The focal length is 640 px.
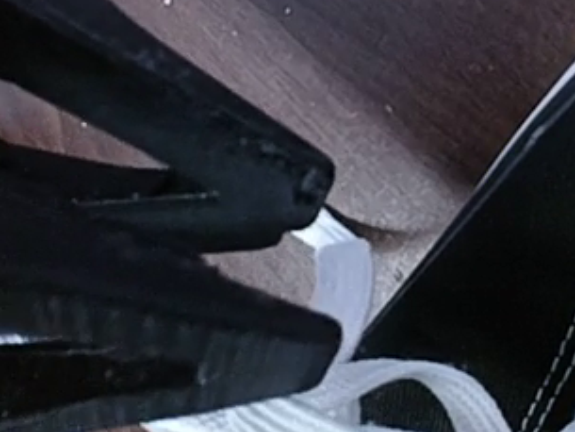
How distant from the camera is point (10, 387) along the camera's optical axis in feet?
0.252

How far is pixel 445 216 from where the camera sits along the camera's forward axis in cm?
14.2

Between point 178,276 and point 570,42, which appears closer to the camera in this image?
point 178,276

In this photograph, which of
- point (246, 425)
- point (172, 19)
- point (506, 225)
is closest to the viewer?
point (246, 425)

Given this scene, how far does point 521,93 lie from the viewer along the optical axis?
5.08 inches

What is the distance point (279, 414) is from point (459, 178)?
0.257 feet

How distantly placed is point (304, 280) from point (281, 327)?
0.101 m

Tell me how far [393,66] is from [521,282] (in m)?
0.068

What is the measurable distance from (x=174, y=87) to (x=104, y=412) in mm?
41

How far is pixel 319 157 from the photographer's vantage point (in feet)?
0.294

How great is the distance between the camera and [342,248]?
152 mm

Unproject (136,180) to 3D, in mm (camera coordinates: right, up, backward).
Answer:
(-24, 5, -100)

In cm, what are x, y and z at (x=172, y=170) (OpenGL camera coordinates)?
(-1.8, 0.7, -9.9)

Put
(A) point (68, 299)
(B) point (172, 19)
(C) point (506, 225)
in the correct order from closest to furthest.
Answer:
(A) point (68, 299), (C) point (506, 225), (B) point (172, 19)

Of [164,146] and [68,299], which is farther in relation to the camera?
[164,146]

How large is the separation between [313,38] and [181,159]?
0.294 ft

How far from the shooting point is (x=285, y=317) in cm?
7.0

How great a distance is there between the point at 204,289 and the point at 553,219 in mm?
62

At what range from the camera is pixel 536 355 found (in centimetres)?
10.3

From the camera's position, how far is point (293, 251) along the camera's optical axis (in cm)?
17.2

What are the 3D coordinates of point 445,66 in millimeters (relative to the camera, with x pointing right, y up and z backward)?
(36, 34, -141)

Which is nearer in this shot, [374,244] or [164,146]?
[164,146]

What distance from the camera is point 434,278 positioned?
0.115 meters
